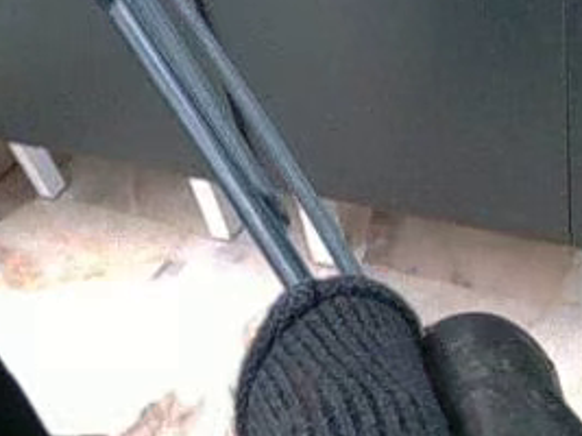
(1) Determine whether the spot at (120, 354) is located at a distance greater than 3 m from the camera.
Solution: no
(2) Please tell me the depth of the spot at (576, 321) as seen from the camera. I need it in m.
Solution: 1.064 m
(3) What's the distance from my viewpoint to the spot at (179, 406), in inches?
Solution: 44.4 in
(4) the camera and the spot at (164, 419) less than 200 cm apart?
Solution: yes
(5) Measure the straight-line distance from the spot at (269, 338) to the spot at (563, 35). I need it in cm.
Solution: 67.3 cm
